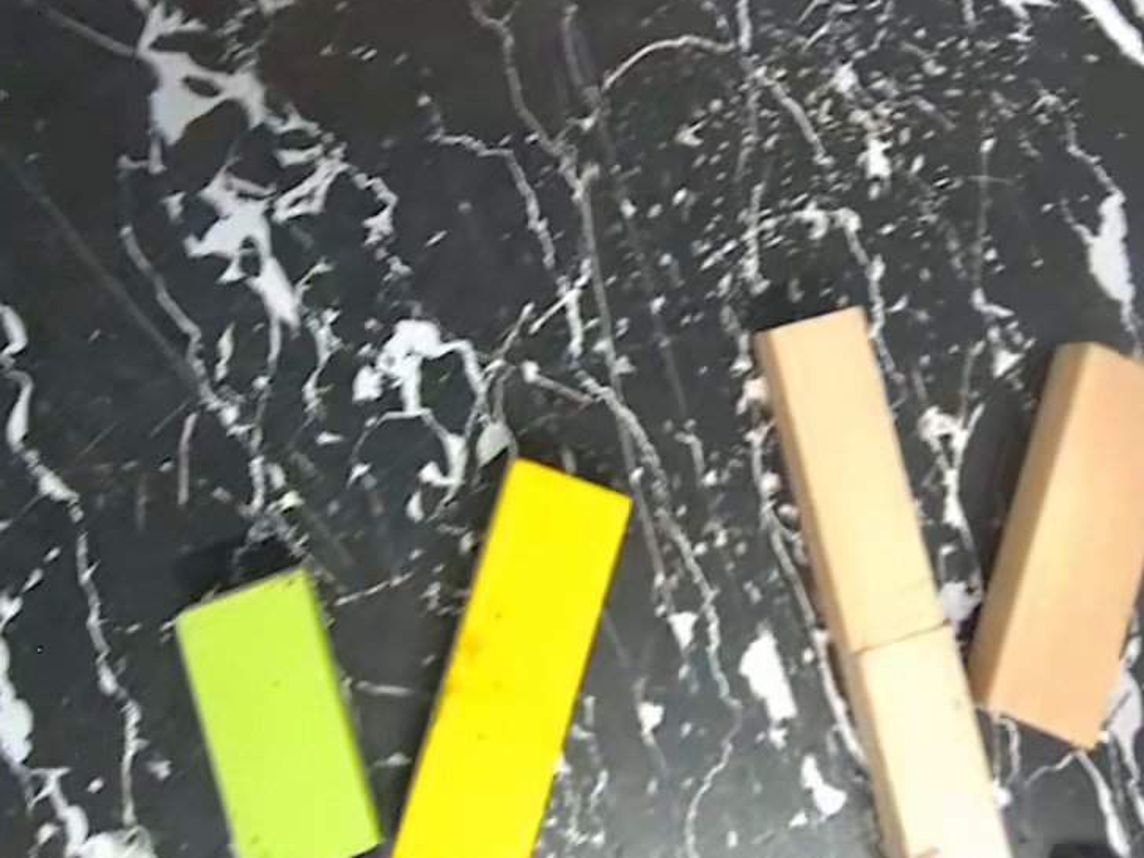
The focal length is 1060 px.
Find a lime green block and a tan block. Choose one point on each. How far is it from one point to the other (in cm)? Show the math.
Lime green block: at (267, 692), depth ≈ 23.8 cm
Tan block: at (1074, 553), depth ≈ 26.2 cm
Difference in the image plane ≈ 19.6 cm
Depth difference = 26.2 - 23.8 = 2.4 cm
Total distance = √(difference in the image plane² + depth difference²) = √(19.6² + 2.4²) = 19.7 cm
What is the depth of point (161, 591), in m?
0.252
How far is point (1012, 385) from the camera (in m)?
0.281
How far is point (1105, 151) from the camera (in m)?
0.291
